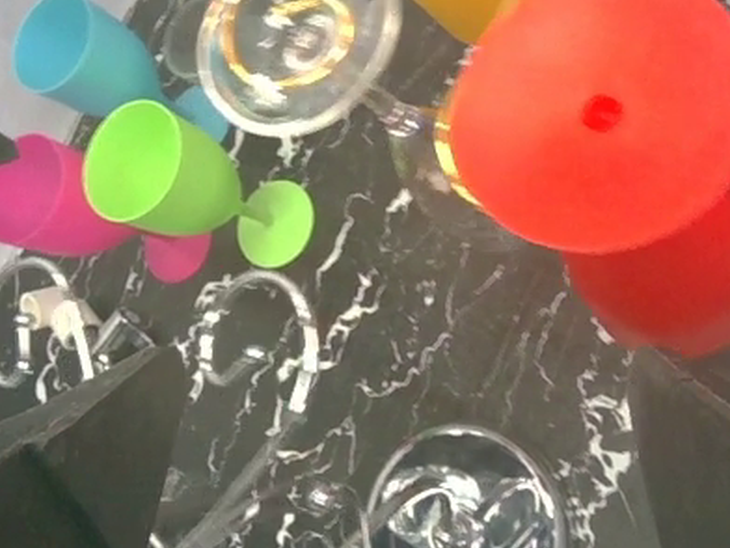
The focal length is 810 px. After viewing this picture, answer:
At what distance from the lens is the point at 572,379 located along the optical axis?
1.747 feet

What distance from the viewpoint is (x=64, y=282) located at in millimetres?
760

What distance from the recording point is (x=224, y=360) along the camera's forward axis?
2.217 feet

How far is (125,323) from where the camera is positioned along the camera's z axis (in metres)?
0.708

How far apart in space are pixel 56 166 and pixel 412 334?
0.935 feet

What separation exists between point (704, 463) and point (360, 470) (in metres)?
0.503

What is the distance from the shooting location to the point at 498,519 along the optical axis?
0.523m

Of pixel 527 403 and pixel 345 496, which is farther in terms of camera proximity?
pixel 345 496

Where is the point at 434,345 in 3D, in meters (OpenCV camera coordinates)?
(0.052, 0.052, 0.587)

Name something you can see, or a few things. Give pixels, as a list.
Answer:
- hanging red plastic wine glass [608, 110]

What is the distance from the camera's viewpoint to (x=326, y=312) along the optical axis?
2.090 ft

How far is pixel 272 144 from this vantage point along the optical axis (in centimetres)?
69.8

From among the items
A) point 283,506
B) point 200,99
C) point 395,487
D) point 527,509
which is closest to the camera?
point 527,509

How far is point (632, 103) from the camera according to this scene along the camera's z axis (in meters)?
0.196

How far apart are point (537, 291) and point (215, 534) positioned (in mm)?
317

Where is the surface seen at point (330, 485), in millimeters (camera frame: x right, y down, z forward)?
(-24, 156, 605)

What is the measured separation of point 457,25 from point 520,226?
0.802ft

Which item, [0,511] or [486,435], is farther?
[486,435]
